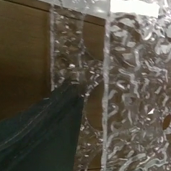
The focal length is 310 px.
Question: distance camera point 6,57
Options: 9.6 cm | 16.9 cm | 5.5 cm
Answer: 16.9 cm

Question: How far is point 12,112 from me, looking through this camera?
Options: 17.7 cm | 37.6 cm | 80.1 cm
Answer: 17.7 cm

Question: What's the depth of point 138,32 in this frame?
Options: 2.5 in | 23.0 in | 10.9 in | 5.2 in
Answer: 5.2 in

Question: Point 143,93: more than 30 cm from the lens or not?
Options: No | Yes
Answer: No

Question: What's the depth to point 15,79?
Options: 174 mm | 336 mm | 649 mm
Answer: 174 mm

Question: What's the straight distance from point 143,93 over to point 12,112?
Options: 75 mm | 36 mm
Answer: 75 mm

